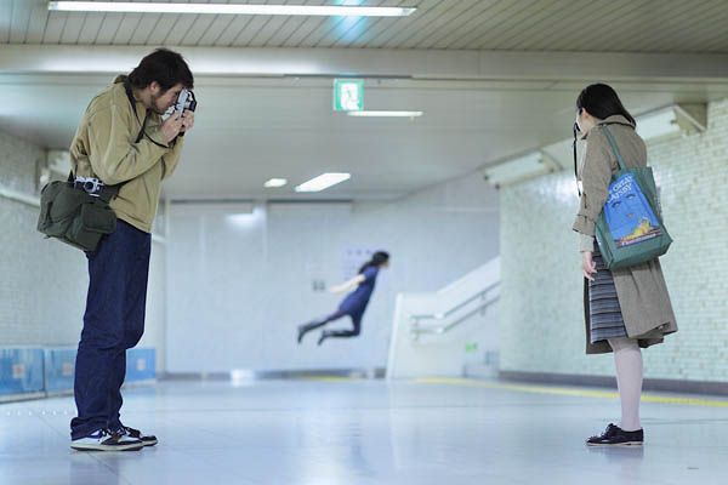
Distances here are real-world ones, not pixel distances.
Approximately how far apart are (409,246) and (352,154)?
6.78 m

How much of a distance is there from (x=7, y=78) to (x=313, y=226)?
44.3 ft

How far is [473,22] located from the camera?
34.0ft

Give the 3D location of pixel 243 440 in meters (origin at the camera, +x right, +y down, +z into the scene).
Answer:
(-0.62, 1.02, 6.06)

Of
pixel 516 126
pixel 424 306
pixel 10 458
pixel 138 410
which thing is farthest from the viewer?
pixel 424 306

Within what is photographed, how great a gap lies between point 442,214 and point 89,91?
11.7 m

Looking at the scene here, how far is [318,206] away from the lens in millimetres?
24750

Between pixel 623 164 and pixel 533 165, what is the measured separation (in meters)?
12.3

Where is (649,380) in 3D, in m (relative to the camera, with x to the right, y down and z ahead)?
(3.48, 1.68, 14.41)

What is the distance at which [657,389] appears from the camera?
14.2 metres

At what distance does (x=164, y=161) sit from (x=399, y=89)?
7196 millimetres

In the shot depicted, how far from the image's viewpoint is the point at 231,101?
44.3ft

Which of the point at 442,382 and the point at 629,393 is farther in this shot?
the point at 442,382

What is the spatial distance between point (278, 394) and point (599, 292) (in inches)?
315

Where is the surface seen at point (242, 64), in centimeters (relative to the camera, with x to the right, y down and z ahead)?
(-116, -169, 1124)

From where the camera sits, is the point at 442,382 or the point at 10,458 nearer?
the point at 10,458

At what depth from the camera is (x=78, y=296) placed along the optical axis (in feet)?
56.9

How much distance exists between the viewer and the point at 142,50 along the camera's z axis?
36.2 feet

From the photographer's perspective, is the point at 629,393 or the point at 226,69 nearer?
the point at 629,393

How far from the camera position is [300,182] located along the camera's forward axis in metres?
22.0

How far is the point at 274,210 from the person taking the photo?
24.8 m

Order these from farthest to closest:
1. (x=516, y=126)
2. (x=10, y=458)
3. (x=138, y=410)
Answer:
(x=516, y=126), (x=138, y=410), (x=10, y=458)

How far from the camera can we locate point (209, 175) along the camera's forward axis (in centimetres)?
2053
